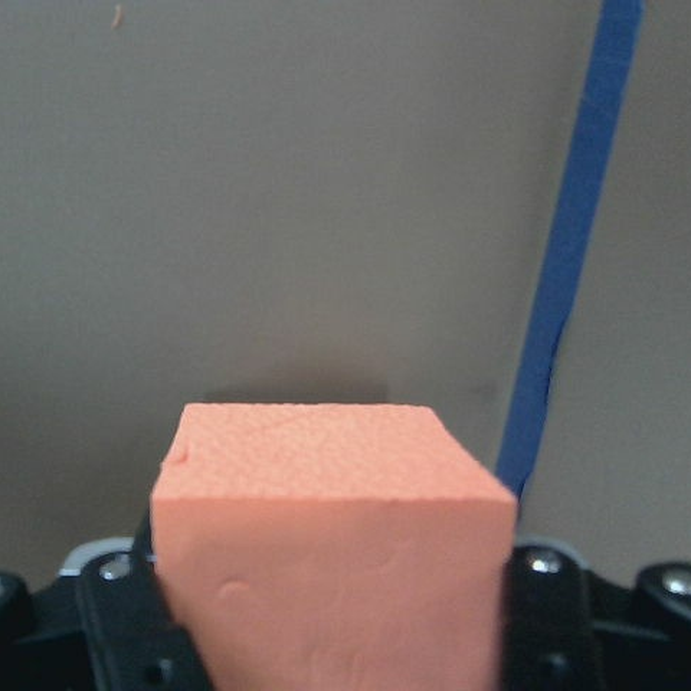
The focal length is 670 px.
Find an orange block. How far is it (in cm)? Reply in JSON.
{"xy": [333, 539], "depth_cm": 10.4}
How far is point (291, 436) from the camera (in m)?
0.13
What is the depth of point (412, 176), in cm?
15.6
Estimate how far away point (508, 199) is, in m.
0.16
